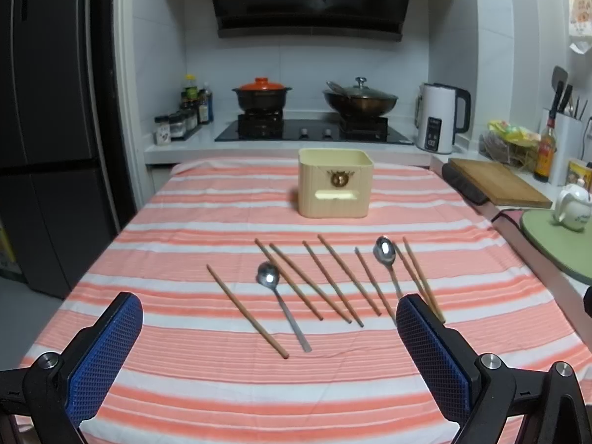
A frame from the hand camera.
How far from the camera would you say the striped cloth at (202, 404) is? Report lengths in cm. 28.2 cm
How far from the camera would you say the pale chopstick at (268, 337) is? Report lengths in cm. 37.4 cm
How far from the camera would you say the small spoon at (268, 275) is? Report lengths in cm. 47.3 cm
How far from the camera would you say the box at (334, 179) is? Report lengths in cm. 62.9 cm
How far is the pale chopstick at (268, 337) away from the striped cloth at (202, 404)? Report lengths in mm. 127 mm
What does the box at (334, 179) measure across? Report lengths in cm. 16.1 cm
